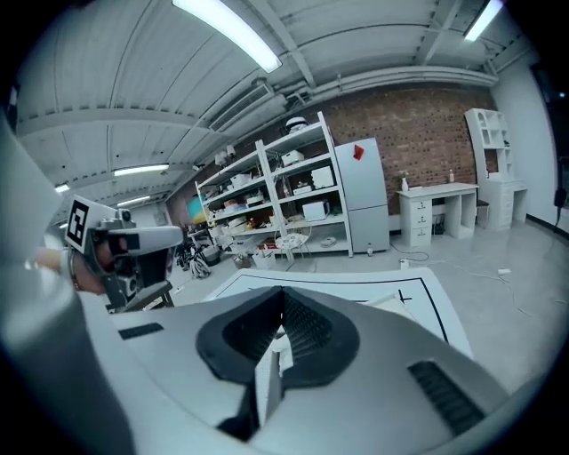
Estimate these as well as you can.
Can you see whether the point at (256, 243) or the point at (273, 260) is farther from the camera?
The point at (256, 243) sits farther back.
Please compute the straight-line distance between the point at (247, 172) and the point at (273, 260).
My estimate is 1.96 m.
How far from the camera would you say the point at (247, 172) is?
2.84 m or so.
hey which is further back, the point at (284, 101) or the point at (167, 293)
I think the point at (284, 101).
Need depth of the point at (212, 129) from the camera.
Roughly 2.03 m from the viewpoint.
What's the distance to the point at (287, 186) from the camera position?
Its depth is about 2.51 m.
